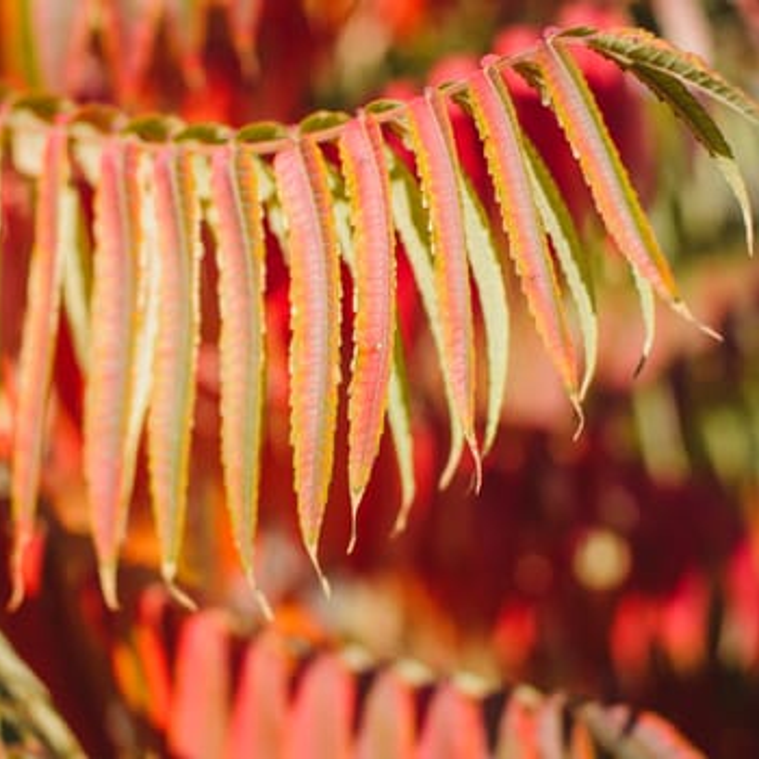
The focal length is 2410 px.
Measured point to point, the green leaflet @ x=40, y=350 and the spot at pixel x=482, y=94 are 10.2 cm apart.
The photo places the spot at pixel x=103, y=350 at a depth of 46.4 cm.
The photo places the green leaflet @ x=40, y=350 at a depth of 47.2 cm.
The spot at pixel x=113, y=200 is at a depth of 47.7 cm.
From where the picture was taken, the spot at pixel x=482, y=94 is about 43.3 cm away.
